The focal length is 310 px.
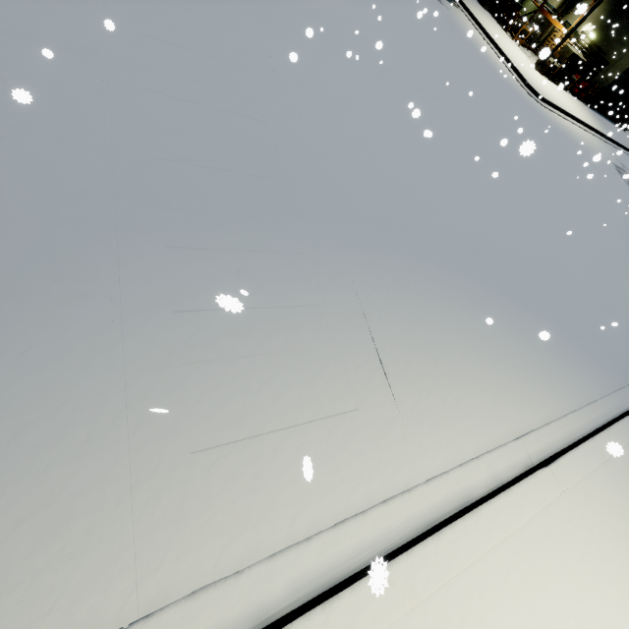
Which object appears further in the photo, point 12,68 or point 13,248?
point 12,68

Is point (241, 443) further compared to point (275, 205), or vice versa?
point (275, 205)

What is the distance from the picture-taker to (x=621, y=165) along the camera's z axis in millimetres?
21406

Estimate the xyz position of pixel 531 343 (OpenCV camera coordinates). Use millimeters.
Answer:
(4202, 562, 6098)

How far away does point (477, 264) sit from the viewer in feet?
21.5

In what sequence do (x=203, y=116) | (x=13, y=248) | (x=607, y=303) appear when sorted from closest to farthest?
(x=13, y=248) < (x=203, y=116) < (x=607, y=303)

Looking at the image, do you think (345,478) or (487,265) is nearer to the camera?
(345,478)

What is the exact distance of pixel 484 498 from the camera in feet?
12.5

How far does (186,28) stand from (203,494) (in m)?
7.55

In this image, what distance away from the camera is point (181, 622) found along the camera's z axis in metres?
2.23

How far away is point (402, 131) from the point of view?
7.92m

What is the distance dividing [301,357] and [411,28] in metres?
16.0

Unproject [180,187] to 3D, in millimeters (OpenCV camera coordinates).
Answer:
(-1721, -1633, 4035)

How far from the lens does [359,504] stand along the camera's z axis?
10.6 ft

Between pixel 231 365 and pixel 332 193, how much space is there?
11.8ft

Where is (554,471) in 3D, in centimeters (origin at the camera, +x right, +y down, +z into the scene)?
(330, 215, 432)

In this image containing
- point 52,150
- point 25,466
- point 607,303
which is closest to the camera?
point 25,466

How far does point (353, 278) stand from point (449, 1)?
2654 centimetres

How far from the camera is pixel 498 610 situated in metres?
3.11

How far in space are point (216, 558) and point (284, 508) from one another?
66 centimetres

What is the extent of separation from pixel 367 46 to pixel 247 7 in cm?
411

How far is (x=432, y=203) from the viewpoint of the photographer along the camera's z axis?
22.6ft

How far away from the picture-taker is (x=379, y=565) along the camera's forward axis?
1.74m
